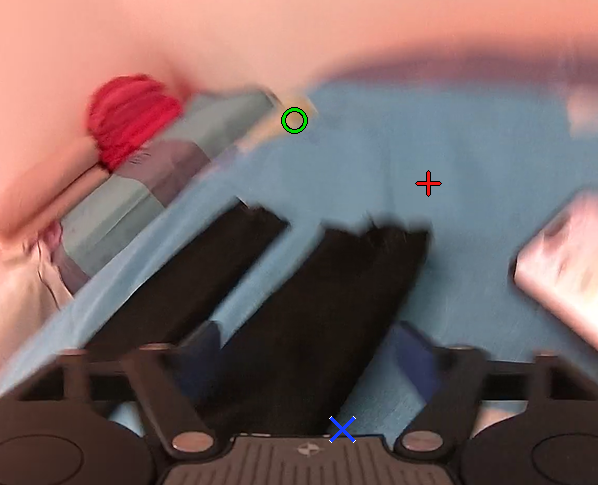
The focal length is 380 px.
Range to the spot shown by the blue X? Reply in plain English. Looking through the camera, the spot shown by the blue X is about 154 millimeters away.
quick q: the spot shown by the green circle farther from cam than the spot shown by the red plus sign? Yes
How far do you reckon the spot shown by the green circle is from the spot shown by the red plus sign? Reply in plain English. The spot shown by the green circle and the spot shown by the red plus sign are 267 millimeters apart.
